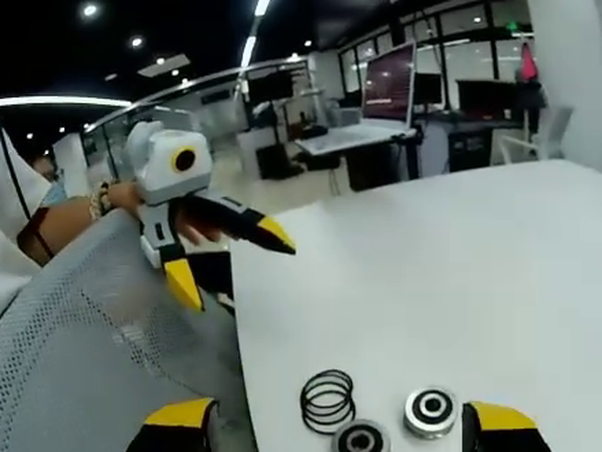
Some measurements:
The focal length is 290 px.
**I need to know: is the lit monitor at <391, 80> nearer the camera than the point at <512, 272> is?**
no

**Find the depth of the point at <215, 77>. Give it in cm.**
388.6 cm

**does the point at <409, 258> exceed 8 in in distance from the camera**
yes

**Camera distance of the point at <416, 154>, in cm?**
76.3 cm

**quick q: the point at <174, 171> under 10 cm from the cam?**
no

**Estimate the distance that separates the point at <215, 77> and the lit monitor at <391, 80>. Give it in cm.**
402.4 cm

